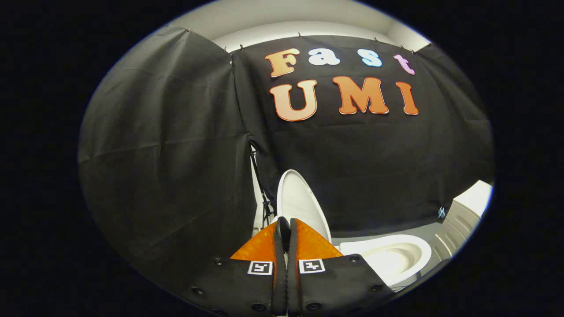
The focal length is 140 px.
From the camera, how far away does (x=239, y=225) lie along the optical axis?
3.519 ft

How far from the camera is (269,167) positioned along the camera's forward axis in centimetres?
129.2

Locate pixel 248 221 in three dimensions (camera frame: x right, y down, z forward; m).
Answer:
(-0.352, 0.603, 1.206)

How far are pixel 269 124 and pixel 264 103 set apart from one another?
0.698 feet

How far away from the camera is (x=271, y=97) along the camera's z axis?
105.7cm

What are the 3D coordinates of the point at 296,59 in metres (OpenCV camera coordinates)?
(0.078, -0.992, 0.887)

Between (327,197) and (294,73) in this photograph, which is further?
(327,197)

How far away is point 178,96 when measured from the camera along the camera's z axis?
20.88 inches

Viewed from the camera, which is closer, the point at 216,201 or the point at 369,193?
the point at 216,201

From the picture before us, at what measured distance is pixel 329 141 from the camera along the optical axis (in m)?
1.033

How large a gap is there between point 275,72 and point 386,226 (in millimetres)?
1968

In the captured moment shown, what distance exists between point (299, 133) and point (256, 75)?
0.725m

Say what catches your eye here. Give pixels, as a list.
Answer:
- white oval plastic toilet lid (299,203)
- white ceramic toilet bowl (418,248)

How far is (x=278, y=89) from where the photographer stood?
3.308 feet

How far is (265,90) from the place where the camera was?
1047 mm

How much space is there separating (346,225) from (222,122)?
4.920 feet

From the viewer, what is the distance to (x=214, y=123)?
84.9 centimetres
